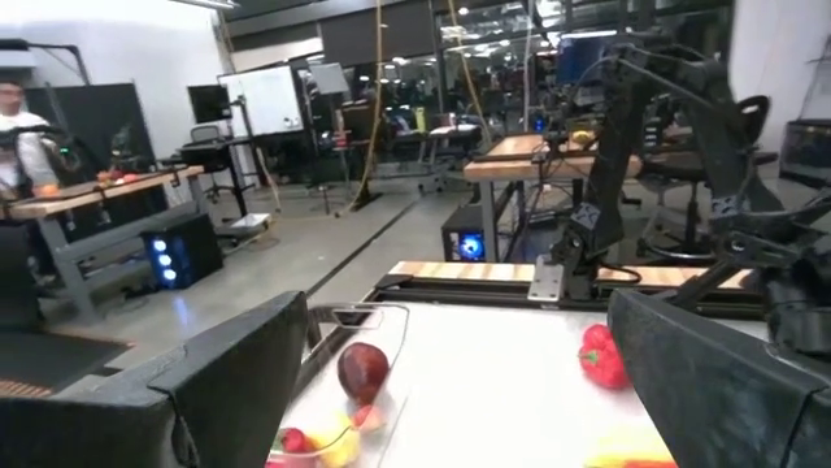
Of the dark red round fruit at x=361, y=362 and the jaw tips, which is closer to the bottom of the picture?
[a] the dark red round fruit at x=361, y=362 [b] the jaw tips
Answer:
a
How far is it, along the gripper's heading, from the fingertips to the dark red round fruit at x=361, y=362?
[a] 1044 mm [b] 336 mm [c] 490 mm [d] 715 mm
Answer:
b
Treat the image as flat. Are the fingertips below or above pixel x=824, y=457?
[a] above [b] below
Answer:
a
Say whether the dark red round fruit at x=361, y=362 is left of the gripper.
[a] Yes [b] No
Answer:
a
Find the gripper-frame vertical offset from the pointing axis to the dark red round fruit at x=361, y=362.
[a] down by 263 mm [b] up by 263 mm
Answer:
a
